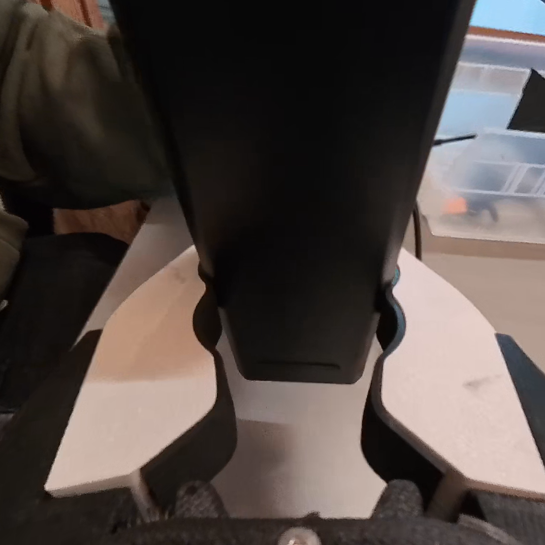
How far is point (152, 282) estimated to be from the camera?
0.109 m

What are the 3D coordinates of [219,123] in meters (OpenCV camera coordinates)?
(-0.008, -0.025, 0.067)

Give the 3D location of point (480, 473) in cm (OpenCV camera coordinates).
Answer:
(3.3, 3.2, 6.1)

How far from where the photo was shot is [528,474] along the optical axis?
0.196 ft

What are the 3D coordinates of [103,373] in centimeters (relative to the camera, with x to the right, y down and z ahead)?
(-3.3, 2.0, 8.2)

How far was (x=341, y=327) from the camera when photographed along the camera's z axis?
0.115 meters

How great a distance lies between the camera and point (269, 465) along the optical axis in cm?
20.1

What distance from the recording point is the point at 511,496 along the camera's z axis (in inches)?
2.28

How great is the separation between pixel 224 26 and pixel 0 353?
0.930 feet

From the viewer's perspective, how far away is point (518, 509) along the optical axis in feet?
0.183

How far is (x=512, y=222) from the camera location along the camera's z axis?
0.316 metres

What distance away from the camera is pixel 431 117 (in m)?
0.063

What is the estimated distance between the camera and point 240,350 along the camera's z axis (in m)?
0.129
